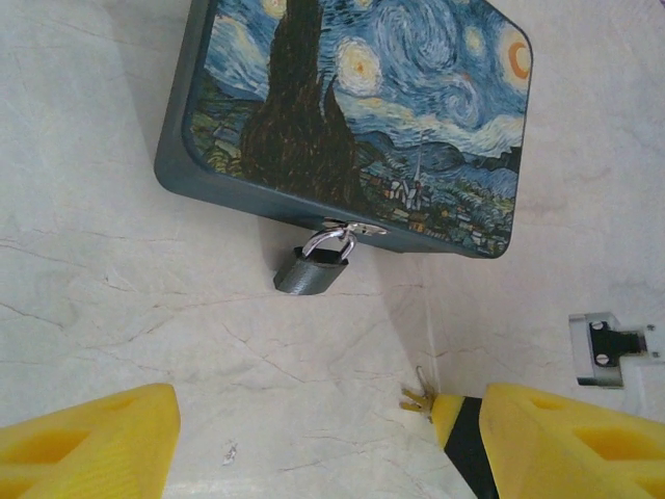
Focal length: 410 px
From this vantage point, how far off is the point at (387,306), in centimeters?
26.8 centimeters.
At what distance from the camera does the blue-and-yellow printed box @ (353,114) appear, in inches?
6.4 inches.
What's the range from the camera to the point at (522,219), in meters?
0.347 meters.
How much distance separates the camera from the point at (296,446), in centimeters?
23.3 centimeters.
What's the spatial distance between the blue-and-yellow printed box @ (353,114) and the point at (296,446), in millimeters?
183 millimeters.
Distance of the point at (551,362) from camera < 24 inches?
Yes.
